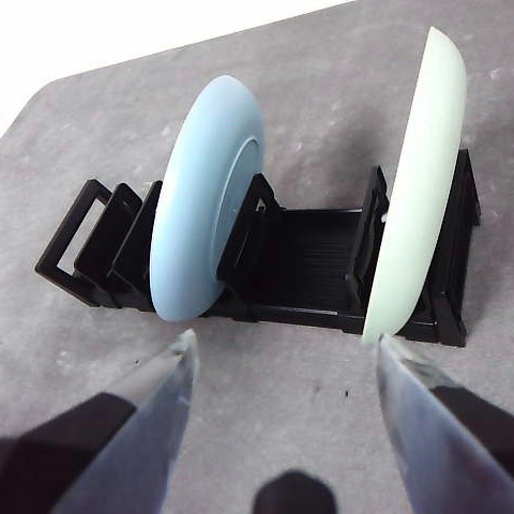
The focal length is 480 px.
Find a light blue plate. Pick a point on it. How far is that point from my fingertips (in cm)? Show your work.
Where the fingertips would meet: pixel (286, 348), depth ≈ 13.4 cm
Light blue plate: pixel (217, 154), depth ≈ 31.7 cm
Ahead = object depth − fingertip depth = 31.7 − 13.4 = 18.3 cm
Right of the fingertips ≈ -4.5 cm
Down from the fingertips ≈ -9.2 cm
Straight-line distance = √(ahead² + right² + down²) = √(18.3² + (-4.5)² + (-9.2)²) = 21.0 cm
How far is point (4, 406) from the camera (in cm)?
51.5
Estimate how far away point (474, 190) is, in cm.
37.6
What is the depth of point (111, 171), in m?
0.69
